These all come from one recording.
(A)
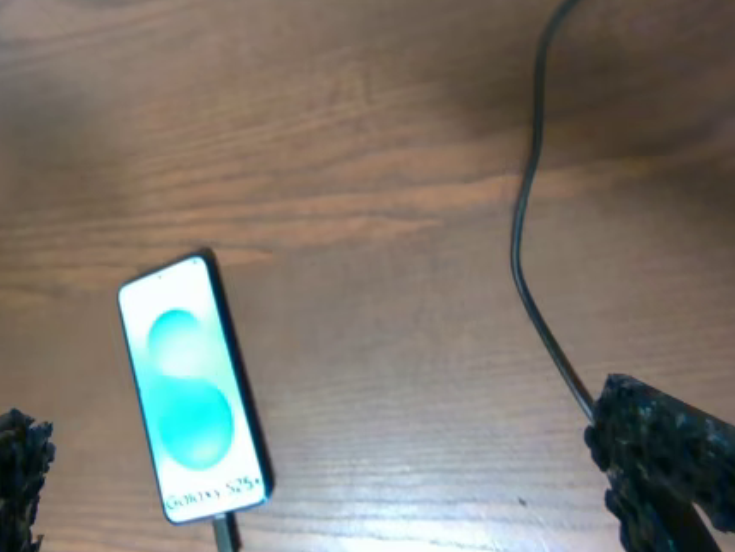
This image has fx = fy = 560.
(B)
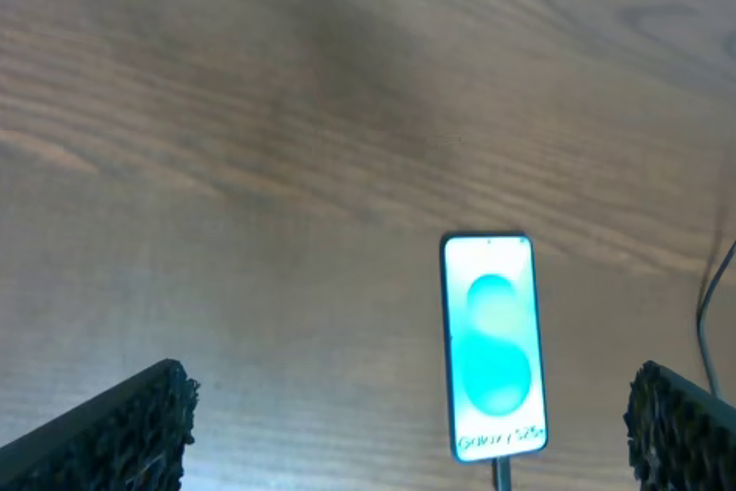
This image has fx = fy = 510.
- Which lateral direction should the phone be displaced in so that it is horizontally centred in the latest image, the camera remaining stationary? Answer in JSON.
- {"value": "left"}
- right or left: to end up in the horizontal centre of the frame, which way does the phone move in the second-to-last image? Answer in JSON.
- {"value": "right"}
